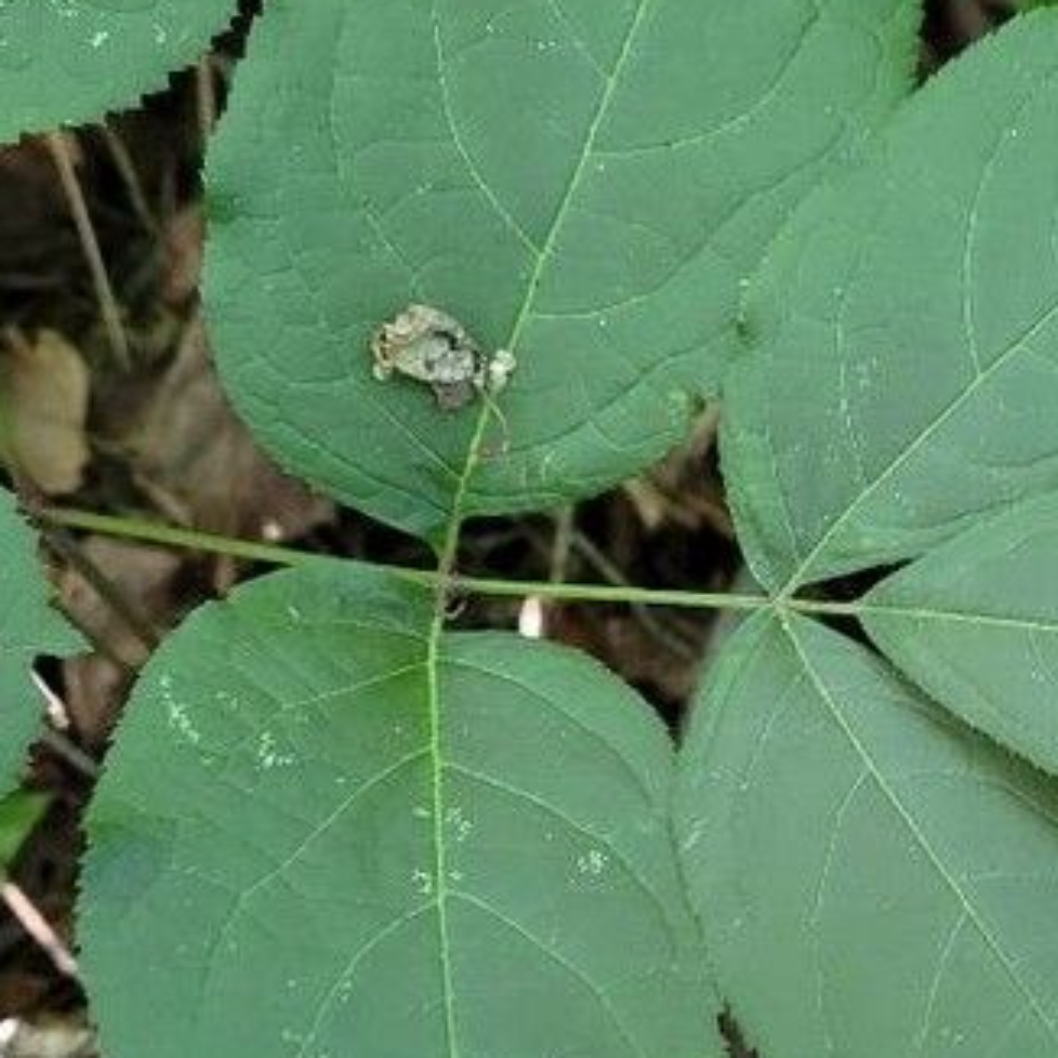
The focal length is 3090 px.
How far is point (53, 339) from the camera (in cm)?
46.4
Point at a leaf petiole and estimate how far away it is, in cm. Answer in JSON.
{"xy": [413, 572], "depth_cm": 31.9}
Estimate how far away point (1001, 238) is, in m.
0.306
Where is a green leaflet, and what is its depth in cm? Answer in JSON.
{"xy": [1004, 1043], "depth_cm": 29.7}
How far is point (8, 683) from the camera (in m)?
0.288
